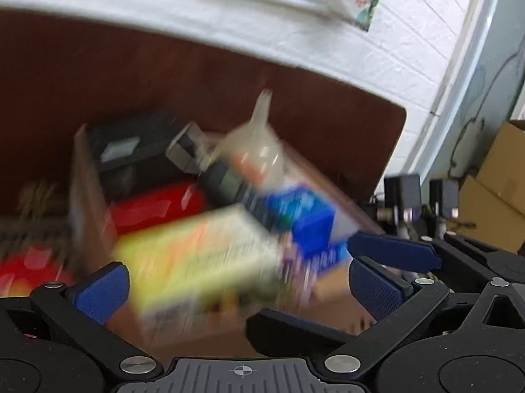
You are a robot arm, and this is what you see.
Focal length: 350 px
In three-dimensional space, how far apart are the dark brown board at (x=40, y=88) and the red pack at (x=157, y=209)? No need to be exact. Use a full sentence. Between the dark brown board and the red pack at (x=157, y=209), the distance is 185 mm.
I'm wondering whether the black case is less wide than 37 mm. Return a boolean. False
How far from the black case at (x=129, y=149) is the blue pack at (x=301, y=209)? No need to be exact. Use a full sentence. Going straight from the blue pack at (x=301, y=209) to the black case covers 177 mm.
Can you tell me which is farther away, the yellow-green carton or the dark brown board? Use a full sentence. Given the yellow-green carton and the dark brown board, the farther one from the lens is the dark brown board.
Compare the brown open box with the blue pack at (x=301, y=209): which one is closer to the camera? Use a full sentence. Of the brown open box and the blue pack at (x=301, y=209), the lower depth value goes to the brown open box.
